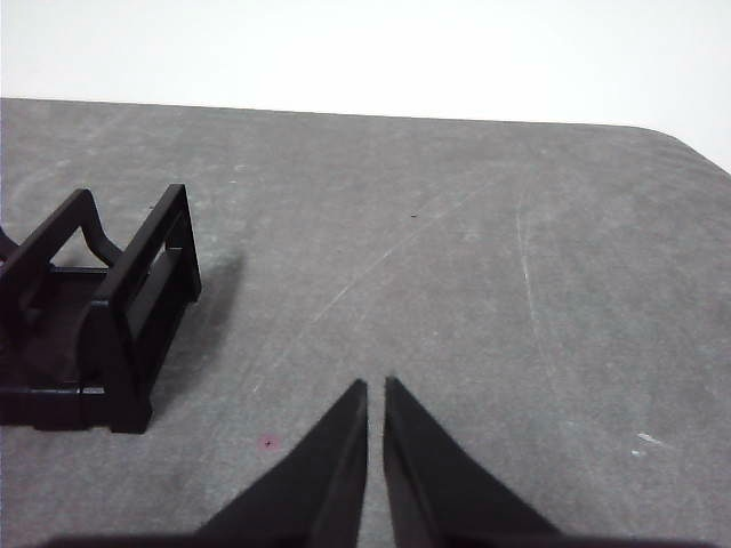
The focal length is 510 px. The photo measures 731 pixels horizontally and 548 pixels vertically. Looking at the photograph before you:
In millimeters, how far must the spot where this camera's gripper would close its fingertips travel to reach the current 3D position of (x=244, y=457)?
146

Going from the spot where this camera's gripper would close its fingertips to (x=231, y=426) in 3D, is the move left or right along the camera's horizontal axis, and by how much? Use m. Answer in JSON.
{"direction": "left", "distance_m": 0.072}

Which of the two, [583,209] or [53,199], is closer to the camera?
[53,199]

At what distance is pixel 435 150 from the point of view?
601mm

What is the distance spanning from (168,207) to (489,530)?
0.261 metres

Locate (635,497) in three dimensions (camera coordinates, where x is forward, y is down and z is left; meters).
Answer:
(0.237, 0.103, -0.119)

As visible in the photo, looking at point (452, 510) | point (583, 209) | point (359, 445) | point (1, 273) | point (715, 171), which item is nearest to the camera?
point (452, 510)

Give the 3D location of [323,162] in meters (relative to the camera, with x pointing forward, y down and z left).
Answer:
(0.549, -0.117, 0.054)

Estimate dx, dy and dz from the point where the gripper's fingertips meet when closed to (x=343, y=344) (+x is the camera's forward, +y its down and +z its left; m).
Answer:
(0.189, 0.014, 0.020)

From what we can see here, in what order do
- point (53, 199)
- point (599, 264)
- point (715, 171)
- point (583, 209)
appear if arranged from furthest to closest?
point (715, 171) → point (583, 209) → point (53, 199) → point (599, 264)

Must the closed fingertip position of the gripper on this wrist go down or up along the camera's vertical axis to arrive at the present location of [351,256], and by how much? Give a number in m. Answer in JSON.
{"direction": "up", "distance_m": 0.042}

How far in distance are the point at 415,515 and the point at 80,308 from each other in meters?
0.300

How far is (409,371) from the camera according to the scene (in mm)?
296

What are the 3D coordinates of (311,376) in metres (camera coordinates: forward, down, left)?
(0.288, 0.058, 0.036)

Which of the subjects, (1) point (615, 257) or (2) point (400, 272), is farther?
(1) point (615, 257)

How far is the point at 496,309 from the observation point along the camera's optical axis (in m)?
0.350

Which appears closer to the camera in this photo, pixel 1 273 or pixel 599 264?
pixel 1 273

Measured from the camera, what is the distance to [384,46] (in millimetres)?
645

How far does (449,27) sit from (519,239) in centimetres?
33.9

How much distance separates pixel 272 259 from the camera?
1.265 ft

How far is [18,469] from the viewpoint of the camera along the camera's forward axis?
0.230 metres

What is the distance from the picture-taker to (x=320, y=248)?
40.4 centimetres

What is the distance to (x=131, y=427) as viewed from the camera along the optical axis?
24.9 cm

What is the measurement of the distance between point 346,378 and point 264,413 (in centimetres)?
4.9

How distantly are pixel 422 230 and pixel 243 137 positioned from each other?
27.8 cm

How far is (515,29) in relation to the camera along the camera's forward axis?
63.4cm

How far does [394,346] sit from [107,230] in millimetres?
253
